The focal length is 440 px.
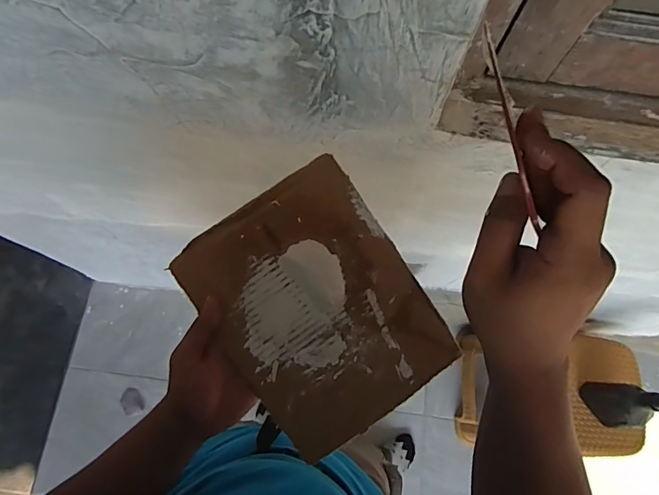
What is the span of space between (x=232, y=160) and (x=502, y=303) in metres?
0.373

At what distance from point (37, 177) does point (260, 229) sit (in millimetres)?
484

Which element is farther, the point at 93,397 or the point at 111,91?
the point at 93,397

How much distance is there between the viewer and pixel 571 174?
0.714 feet

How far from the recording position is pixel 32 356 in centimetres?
146.5

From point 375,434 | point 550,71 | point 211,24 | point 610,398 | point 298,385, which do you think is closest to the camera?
point 211,24

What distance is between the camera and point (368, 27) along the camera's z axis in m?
0.303

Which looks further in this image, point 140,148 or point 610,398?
point 610,398

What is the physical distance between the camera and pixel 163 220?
76.4 cm

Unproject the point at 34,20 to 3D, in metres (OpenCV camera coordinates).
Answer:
(-0.228, -0.175, 0.336)

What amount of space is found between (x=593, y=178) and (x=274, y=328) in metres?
0.292

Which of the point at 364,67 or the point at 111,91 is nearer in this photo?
the point at 364,67

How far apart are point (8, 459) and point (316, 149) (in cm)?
154.1

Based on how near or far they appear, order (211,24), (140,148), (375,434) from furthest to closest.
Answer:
(375,434) → (140,148) → (211,24)

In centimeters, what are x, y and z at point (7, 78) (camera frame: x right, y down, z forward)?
(-31.3, -16.4, 42.3)

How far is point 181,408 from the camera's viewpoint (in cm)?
39.1

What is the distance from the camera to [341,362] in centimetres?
42.2

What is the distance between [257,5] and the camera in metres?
0.296

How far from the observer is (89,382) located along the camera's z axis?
1.410 metres

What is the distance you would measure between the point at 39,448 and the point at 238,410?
1.354m

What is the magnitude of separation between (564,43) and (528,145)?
160 millimetres

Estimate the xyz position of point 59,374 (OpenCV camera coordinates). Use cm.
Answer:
(-90.3, 42.3, 145.4)

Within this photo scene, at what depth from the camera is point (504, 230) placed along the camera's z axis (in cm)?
25.5
